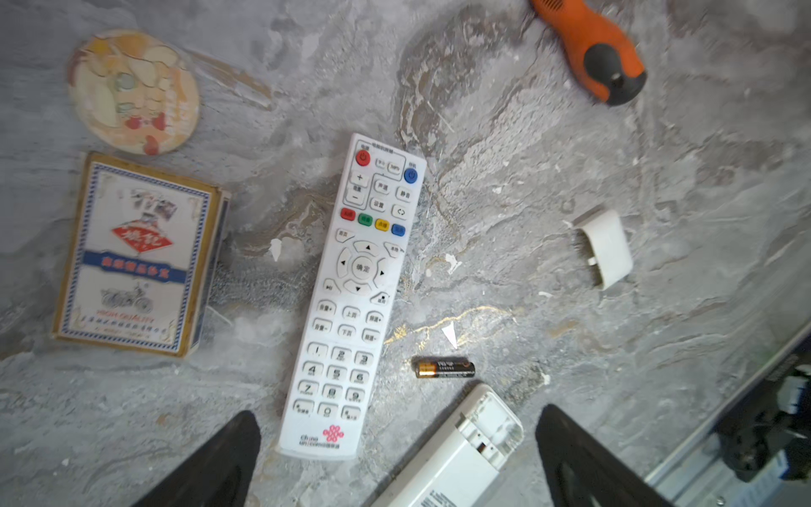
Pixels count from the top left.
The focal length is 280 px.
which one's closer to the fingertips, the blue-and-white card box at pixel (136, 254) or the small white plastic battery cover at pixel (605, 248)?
The blue-and-white card box
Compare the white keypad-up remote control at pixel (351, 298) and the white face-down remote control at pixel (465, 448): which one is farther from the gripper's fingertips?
The white face-down remote control
